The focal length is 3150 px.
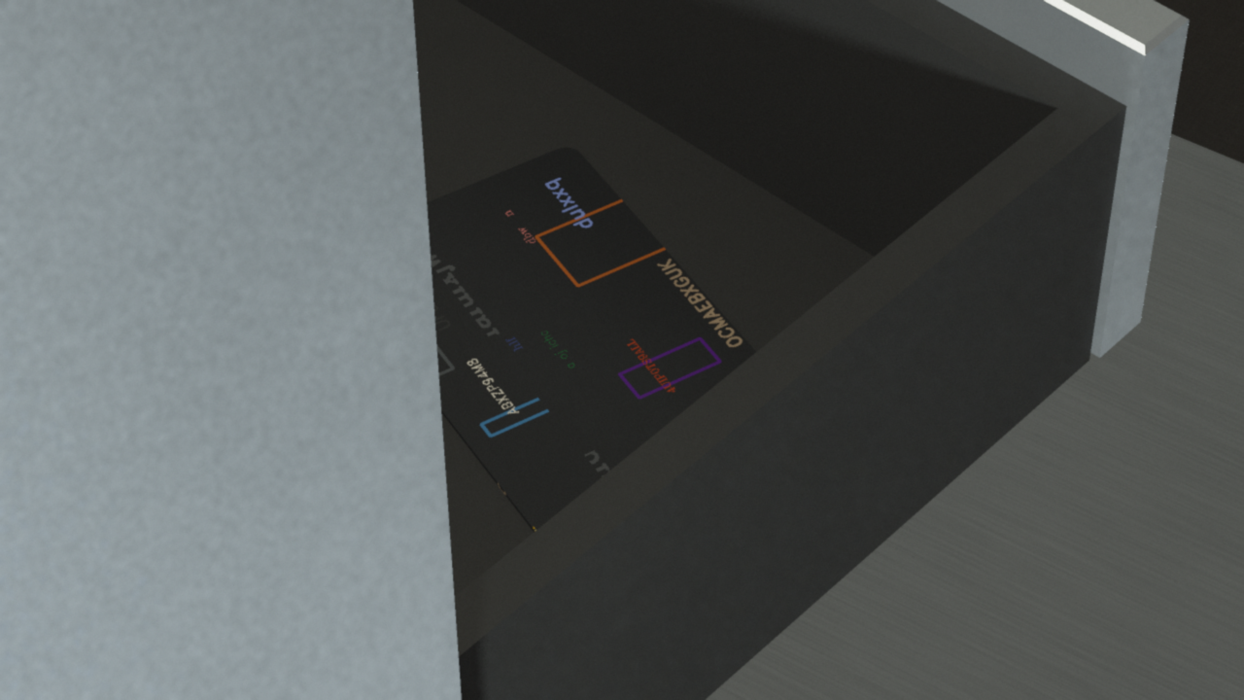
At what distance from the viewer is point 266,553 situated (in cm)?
35.1

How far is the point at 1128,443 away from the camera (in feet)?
2.596

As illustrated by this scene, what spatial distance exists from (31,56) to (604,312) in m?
0.286

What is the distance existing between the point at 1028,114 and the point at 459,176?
0.389 feet

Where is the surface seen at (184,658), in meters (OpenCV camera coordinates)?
(-0.048, 0.034, 0.349)

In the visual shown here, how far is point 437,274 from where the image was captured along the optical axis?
0.568 m

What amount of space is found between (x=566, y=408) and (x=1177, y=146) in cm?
36.7

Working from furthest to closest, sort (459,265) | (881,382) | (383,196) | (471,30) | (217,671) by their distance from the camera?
(471,30)
(459,265)
(881,382)
(217,671)
(383,196)

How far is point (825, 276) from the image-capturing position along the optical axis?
56.9 centimetres

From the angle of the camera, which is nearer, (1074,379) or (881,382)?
(881,382)

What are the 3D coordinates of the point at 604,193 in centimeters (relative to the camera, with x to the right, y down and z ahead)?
(-0.3, -2.9, 58.3)

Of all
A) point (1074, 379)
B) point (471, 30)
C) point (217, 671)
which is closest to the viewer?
point (217, 671)

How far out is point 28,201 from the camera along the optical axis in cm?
29.0

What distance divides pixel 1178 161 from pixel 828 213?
0.312 meters

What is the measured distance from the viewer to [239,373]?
1.081 feet

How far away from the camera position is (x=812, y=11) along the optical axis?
54.5cm

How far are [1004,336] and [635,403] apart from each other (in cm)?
6.6

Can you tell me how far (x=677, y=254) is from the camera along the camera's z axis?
57.3 cm

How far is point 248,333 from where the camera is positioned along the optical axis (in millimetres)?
327

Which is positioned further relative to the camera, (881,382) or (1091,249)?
(1091,249)

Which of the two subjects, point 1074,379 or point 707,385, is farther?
point 1074,379

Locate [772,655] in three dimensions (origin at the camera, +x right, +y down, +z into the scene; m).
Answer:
(0.036, 0.072, 0.745)

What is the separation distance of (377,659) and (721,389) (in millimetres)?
105
